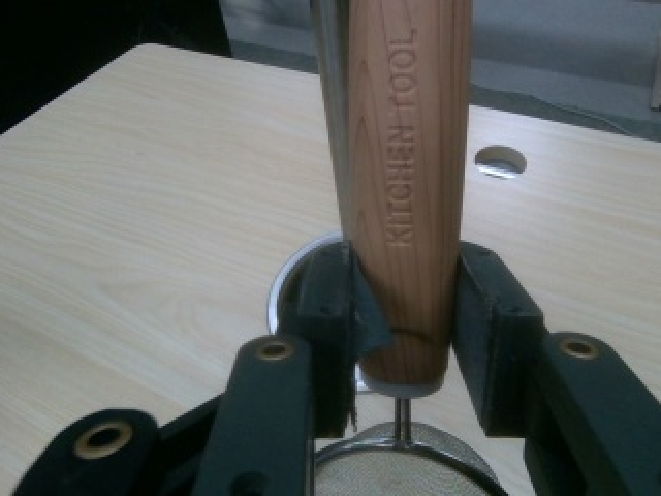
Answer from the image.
please estimate depth for pixel (67, 238)
Report lengths in inches. Reply in plain English.
In this image, the depth of pixel (67, 238) is roughly 16.7 inches.
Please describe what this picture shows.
A dark two-jawed gripper holds an upright wooden handle attached to a mesh strainer above a light wood-grain table.
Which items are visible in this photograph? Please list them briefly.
Gripper jaws, wooden handle, mesh strainer, metal rim, table
Which of these two is further from the camera: pixel (42, 129), pixel (310, 58)? Reply in plain English.
Out of pixel (42, 129) and pixel (310, 58), the one further from the camera is pixel (310, 58).
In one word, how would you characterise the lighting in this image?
Dim
Looking at this photo, what's the depth of the smooth reddish wooden handle at pixel (403, 184), in inches? Reply in plain English.
The photo places the smooth reddish wooden handle at pixel (403, 184) at a depth of 3.4 inches.
